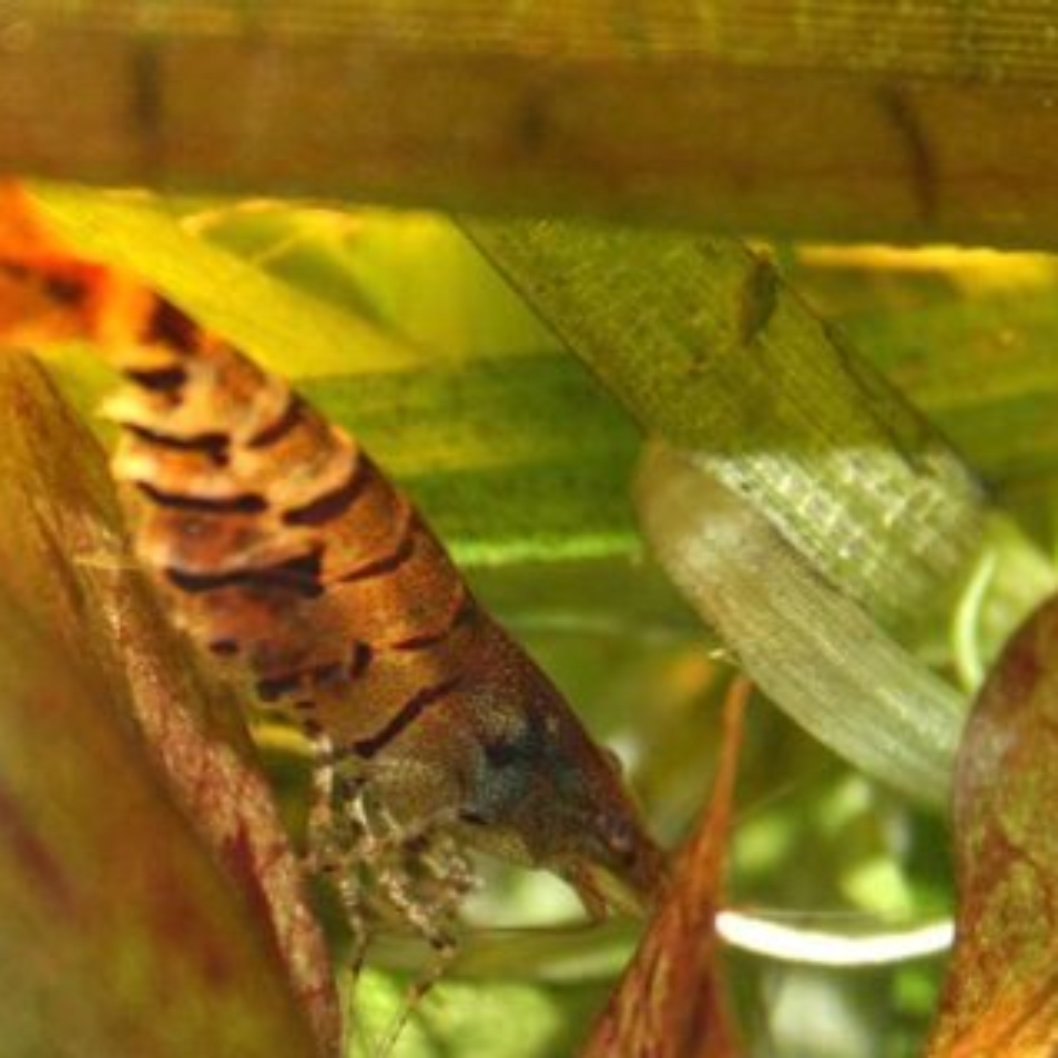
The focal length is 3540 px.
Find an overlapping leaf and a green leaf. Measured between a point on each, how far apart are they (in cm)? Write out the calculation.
Overlapping leaf: at (78, 590), depth ~ 7.9 cm
Green leaf: at (756, 400), depth ~ 9.5 cm
Offset in the image plane ~ 1.7 cm
Depth offset = 9.5 - 7.9 = 1.6 cm
Straight-line distance = sqrt(offset in the image plane**2 + depth offset**2) = sqrt(1.7**2 + 1.6**2) = 2.3 cm
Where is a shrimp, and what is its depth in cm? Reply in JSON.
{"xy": [304, 590], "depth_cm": 8.6}
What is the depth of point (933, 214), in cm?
7.5
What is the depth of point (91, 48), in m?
0.07
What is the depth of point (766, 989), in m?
0.11
